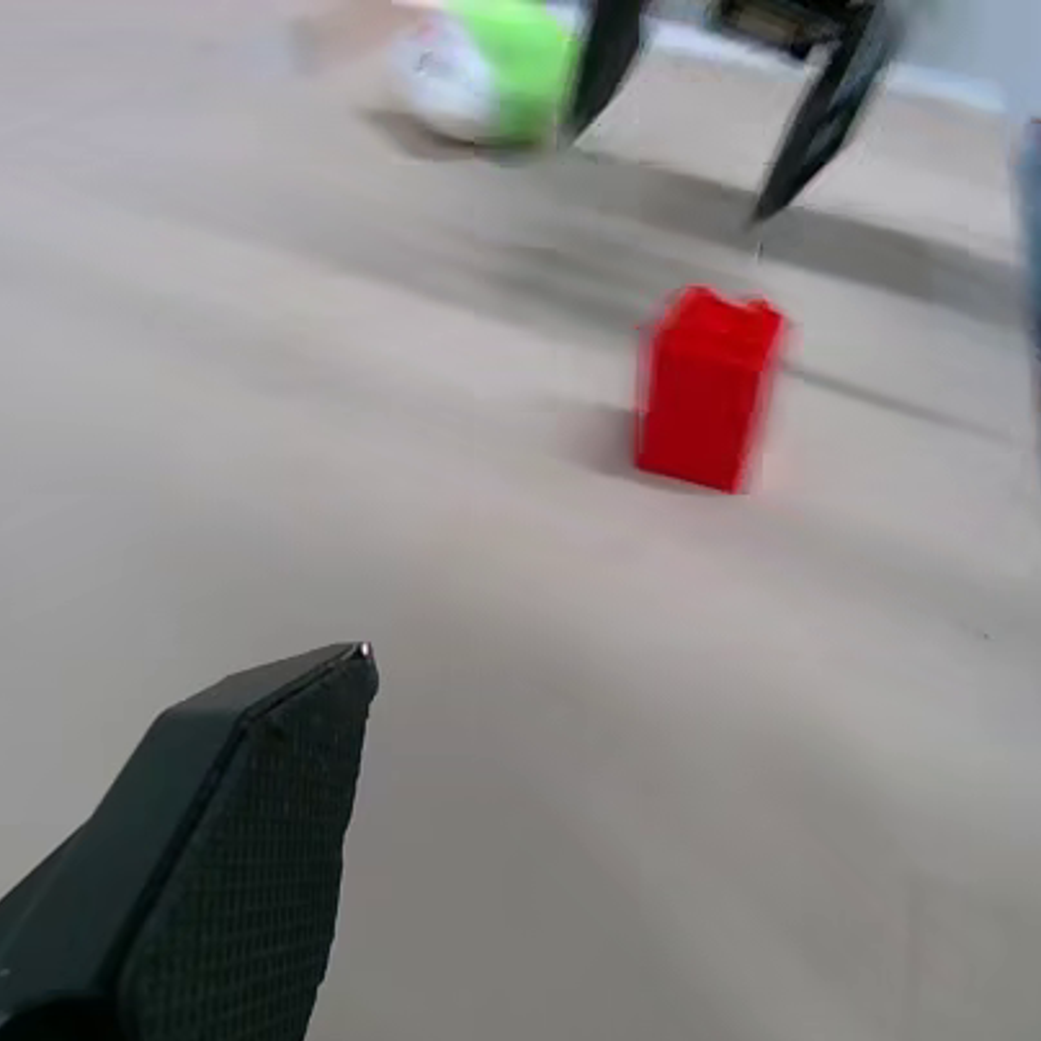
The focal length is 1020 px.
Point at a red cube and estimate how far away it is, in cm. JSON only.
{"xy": [704, 385], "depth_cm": 24.6}
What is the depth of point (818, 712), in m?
0.21
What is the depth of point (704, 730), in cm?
19.8
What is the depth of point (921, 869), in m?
0.18
